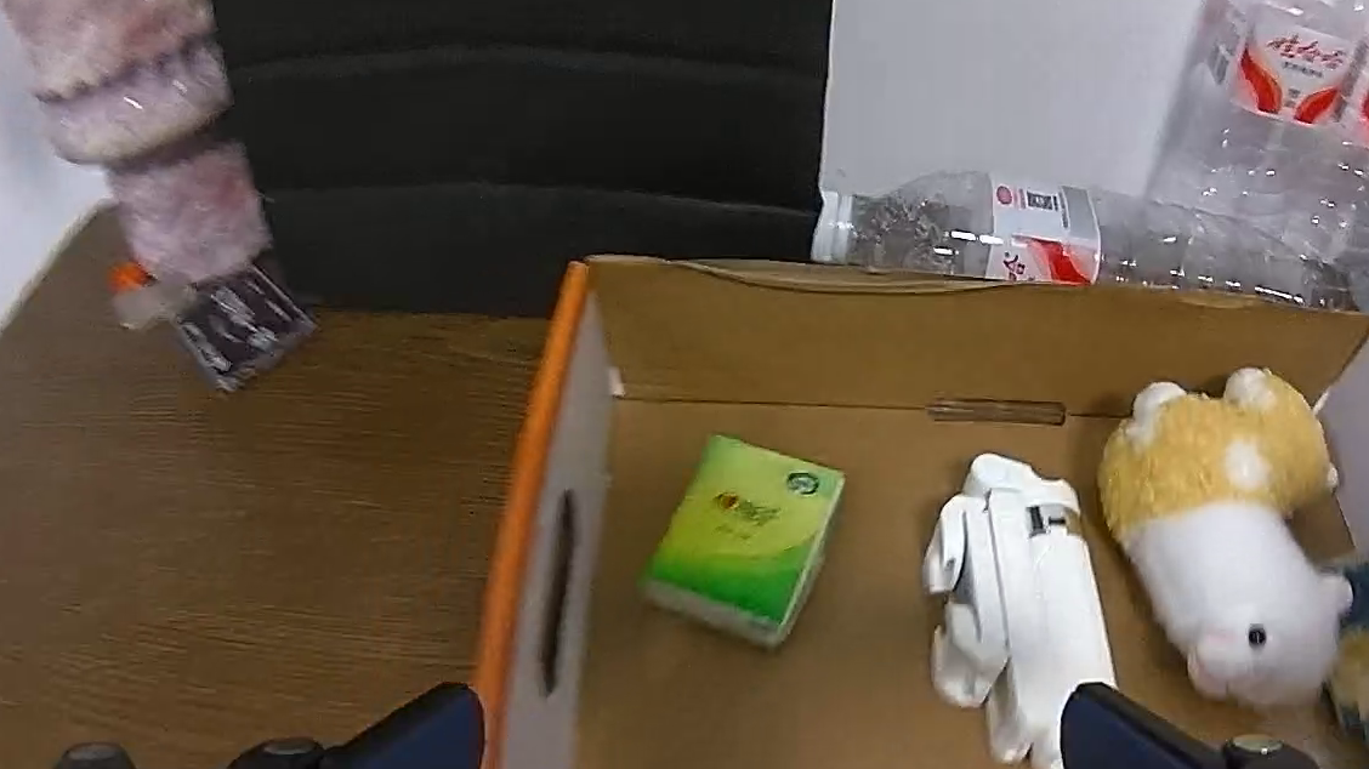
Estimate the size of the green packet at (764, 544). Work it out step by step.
Real size ≈ 5.0 cm
Endpoints: (676, 510), (819, 566)
Apparent size = √((819 - 676)² + (566 - 510)²) = 154 px
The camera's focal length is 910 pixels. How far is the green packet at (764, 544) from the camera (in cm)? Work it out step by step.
Distance from the camera = focal length × real size / apparent size = 910 × 5.0 / 154 = 29.5 cm
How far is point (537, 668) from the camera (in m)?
0.235
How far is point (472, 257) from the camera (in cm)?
36.5
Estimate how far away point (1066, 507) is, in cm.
29.6
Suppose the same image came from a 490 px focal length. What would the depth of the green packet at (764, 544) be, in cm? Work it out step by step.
Distance from the camera = focal length × real size / apparent size = 490 × 5.0 / 154 = 15.9 cm
